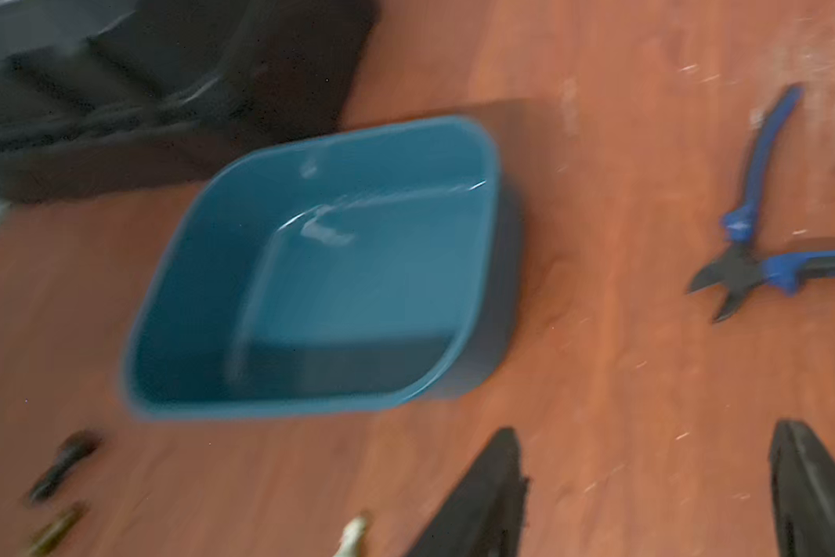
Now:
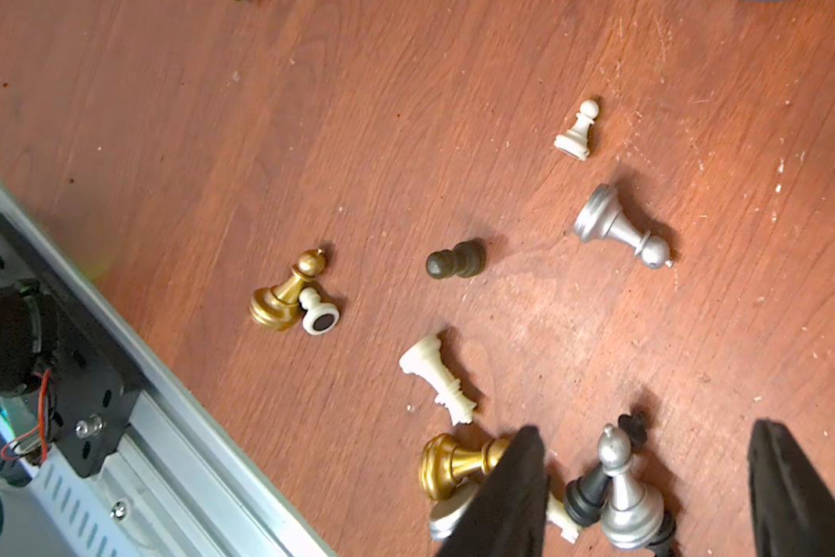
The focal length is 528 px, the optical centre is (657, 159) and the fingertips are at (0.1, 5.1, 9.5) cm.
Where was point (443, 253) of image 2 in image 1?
out of view
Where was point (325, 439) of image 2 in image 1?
out of view
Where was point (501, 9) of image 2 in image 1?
[285, 474]
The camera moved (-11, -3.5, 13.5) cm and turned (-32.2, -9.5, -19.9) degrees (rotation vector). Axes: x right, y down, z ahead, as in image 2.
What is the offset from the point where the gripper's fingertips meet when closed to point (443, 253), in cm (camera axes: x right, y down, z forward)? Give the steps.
In image 1: out of view, so can't triangulate
Depth ≈ 23.7 cm
Right of the camera ≈ -9.6 cm
Down from the camera ≈ 3.9 cm
Offset = (right, down, depth) - fingertips = (-9.6, 3.9, 23.7) - (0.1, 5.1, 9.5) = (-9.7, -1.2, 14.2) cm
Between the fingers? no
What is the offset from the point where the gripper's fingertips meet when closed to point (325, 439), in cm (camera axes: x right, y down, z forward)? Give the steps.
In image 1: out of view, so can't triangulate
Depth ≈ 27.9 cm
Right of the camera ≈ -17.6 cm
Down from the camera ≈ 13.8 cm
Offset = (right, down, depth) - fingertips = (-17.6, 13.8, 27.9) - (0.1, 5.1, 9.5) = (-17.7, 8.7, 18.4) cm
Between the fingers? no
